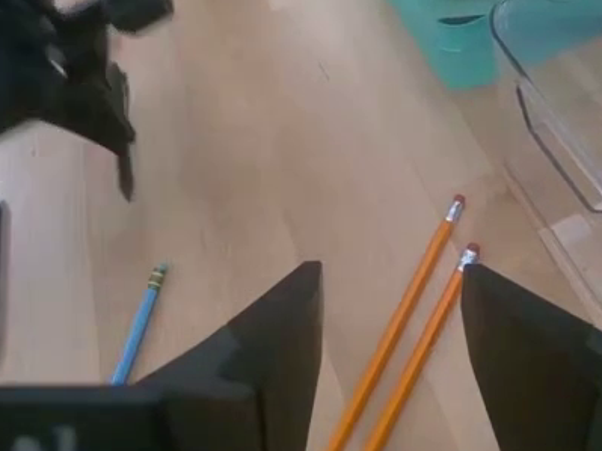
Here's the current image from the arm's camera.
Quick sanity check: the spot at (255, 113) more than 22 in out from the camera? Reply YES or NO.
NO
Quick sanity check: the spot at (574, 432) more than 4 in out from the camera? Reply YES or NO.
NO
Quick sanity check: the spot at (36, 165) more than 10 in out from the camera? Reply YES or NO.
YES
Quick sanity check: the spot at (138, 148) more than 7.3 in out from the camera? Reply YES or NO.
YES
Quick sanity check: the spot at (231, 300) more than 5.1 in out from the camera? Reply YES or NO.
YES
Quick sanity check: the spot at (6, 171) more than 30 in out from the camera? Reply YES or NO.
NO
